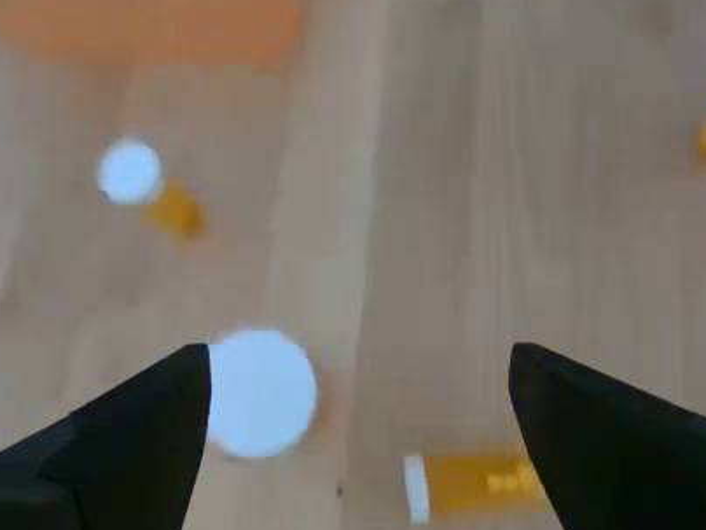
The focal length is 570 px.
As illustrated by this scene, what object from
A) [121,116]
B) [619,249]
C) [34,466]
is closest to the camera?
[34,466]

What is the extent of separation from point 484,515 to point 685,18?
0.841 ft

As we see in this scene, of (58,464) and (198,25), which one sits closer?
(58,464)

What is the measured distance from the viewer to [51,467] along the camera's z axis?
0.059 metres

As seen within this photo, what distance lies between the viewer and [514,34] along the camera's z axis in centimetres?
29.5

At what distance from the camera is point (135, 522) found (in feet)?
0.233

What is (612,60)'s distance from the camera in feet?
0.946

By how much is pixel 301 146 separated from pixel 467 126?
0.272ft

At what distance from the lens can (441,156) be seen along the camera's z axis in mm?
281

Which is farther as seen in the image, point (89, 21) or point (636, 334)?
point (89, 21)

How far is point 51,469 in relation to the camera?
0.059m

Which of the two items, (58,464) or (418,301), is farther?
(418,301)

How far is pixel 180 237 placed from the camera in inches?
11.00

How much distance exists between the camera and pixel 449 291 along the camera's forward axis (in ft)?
0.869

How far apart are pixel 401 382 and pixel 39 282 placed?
188 mm

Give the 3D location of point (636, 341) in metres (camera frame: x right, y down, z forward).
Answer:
(0.123, 0.034, 0.254)

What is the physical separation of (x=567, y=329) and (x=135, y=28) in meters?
0.263

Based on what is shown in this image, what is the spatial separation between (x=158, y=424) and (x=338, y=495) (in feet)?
0.610

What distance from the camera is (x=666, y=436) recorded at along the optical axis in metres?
0.070

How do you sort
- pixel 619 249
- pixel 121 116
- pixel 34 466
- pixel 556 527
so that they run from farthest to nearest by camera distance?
pixel 121 116
pixel 619 249
pixel 556 527
pixel 34 466

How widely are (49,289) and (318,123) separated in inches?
6.34

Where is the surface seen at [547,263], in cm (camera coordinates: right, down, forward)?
(8.8, -0.1, 26.5)

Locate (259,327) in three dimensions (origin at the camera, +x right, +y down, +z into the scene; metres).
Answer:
(-0.045, 0.030, 0.266)
